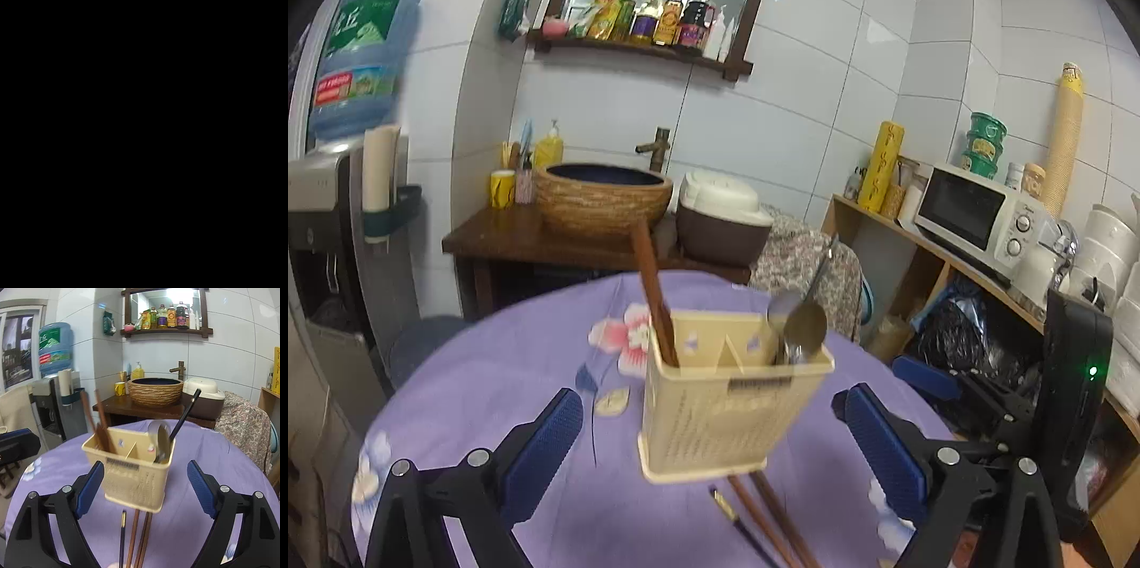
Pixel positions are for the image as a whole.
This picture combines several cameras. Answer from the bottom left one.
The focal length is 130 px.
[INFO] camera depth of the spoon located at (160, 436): 7.5 inches.
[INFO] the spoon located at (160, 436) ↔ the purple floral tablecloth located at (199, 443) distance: 11.9 inches.
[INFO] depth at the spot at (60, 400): 30.2 inches.
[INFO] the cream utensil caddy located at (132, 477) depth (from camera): 7.6 inches.
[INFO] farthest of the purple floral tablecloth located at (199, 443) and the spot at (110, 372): The spot at (110, 372).
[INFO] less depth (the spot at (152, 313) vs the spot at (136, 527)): The spot at (136, 527).
